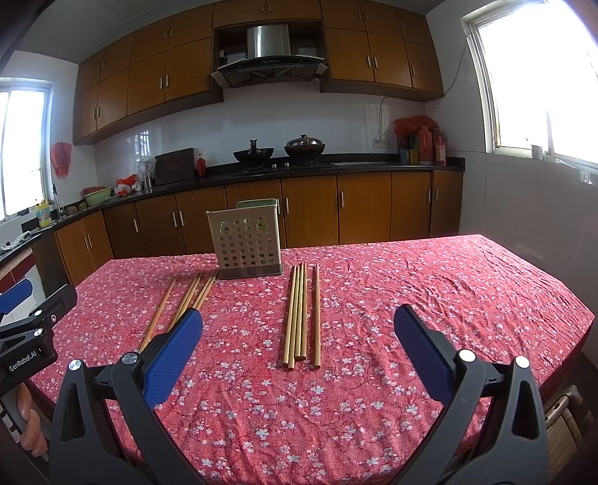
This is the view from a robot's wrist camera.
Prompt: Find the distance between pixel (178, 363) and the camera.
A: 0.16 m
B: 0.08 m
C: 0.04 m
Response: B

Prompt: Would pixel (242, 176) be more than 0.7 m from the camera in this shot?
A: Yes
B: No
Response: A

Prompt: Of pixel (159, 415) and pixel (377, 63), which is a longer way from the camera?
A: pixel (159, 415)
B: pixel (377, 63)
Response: B

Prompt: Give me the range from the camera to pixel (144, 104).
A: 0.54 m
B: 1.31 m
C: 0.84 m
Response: B

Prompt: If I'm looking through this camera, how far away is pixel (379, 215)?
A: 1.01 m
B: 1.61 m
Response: B

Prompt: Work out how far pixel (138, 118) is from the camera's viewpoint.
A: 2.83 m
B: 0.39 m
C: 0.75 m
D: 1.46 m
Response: D

